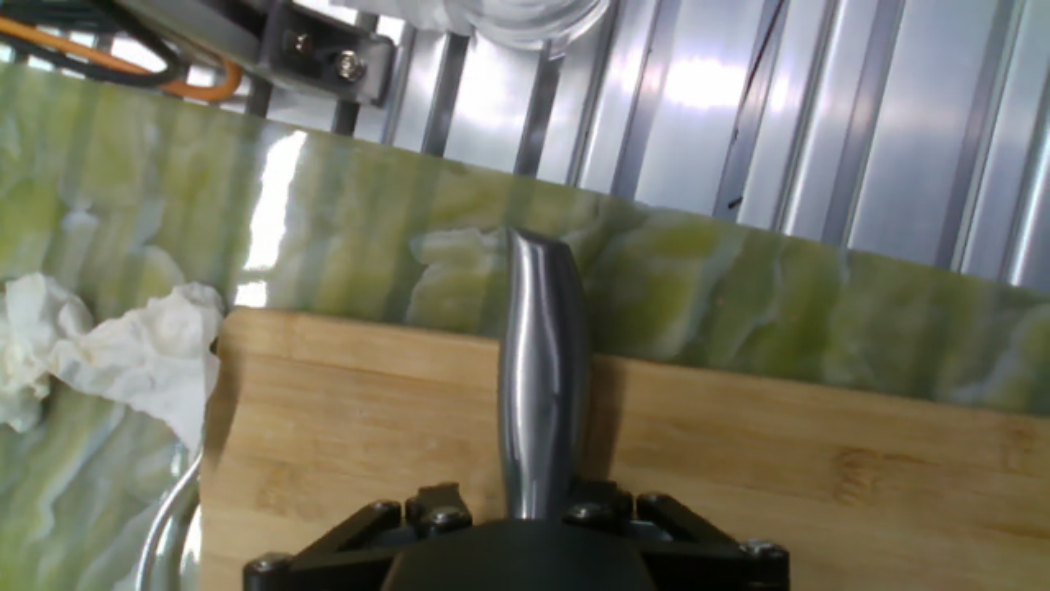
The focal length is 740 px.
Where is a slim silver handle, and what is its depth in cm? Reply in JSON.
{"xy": [545, 347], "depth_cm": 21.2}
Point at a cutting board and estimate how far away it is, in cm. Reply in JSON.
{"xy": [894, 485], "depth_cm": 25.3}
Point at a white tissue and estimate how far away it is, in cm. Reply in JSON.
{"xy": [140, 361], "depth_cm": 30.5}
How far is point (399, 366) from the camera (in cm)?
28.4
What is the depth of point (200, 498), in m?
0.297
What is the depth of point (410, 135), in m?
0.306
